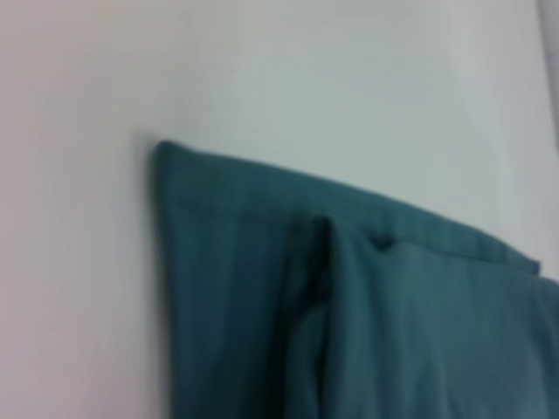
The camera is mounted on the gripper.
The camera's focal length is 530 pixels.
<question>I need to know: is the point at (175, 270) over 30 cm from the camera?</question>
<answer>no</answer>
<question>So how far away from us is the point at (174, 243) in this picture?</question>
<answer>19.1 cm</answer>
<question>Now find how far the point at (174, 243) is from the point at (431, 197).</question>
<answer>25.7 cm</answer>
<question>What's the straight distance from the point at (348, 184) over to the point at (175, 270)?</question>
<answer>13.9 cm</answer>
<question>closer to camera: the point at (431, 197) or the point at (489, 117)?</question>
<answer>the point at (431, 197)</answer>
